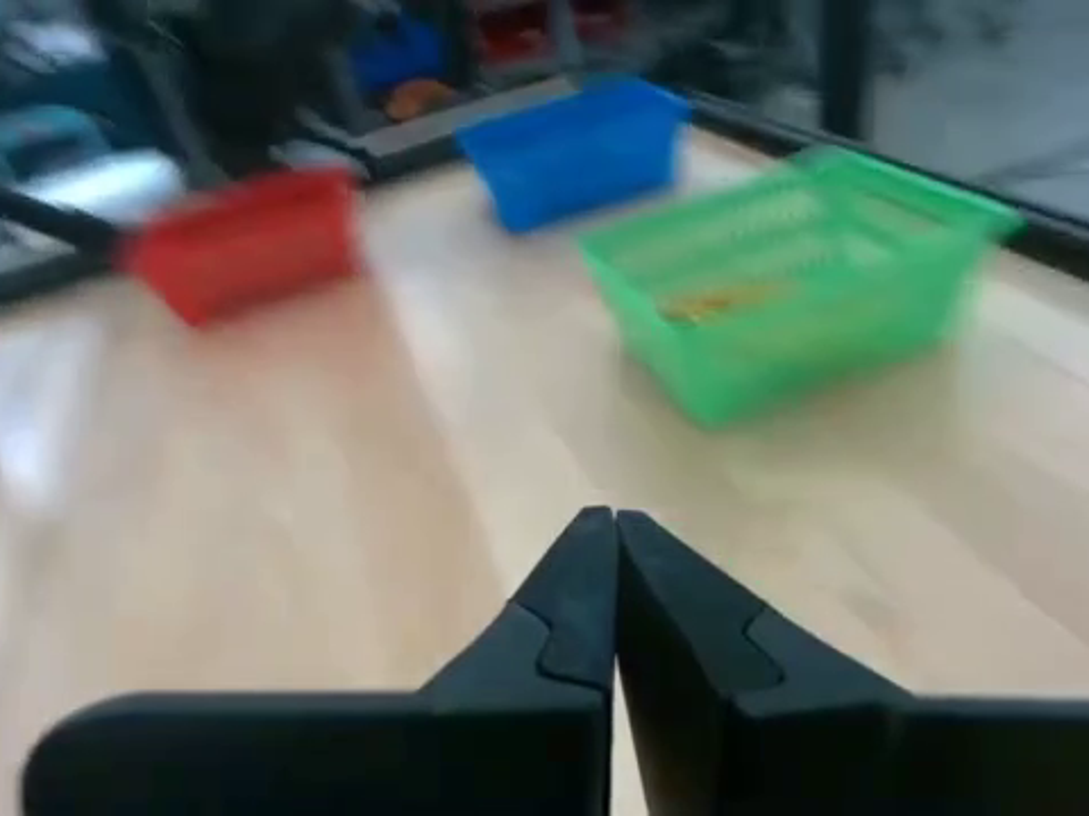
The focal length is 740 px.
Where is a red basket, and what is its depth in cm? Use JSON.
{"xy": [257, 241], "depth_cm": 47.1}
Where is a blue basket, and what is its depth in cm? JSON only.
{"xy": [575, 155], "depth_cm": 49.0}
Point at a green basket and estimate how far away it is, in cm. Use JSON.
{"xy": [770, 250], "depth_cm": 37.6}
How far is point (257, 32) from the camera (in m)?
0.443
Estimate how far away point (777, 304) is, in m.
0.269
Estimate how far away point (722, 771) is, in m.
0.062
